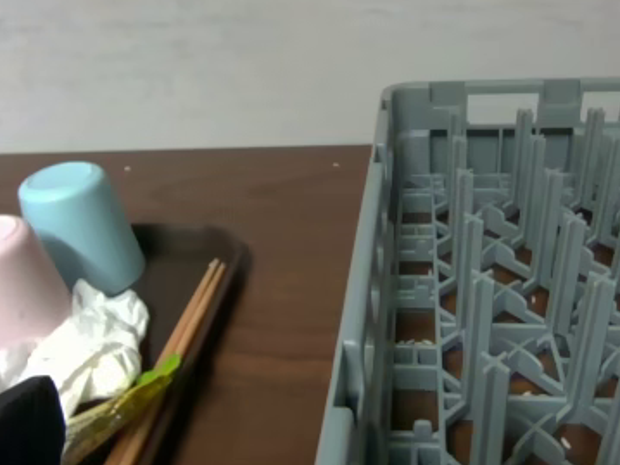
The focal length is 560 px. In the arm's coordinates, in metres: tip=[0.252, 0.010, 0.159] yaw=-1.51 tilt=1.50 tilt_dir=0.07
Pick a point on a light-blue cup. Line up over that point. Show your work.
Light-blue cup: at (73, 211)
Going straight down, the gripper lands: below the image
Gap right in the image ≈ -0.196 m
Gap up in the image ≈ 0.258 m
Image right, in the arm's axes = (cos(yaw), sin(yaw)) = (cos(-1.51), sin(-1.51)) = (0.061, -0.998)
Image up, in the arm's axes = (-sin(yaw), cos(yaw)) = (0.998, 0.061)
Move = gap right × image right + gap up × image up = -0.196 × (0.061, -0.998) + 0.258 × (0.998, 0.061) = (0.246, 0.211) m
New position = tip + move = (0.252, 0.010) + (0.246, 0.211) = (0.498, 0.221) m
Length of the move = √(0.246² + 0.211²) = 0.324 m
Lined up to begin with (within 0.02 m)? 0.324 ≥ 0.02, so no
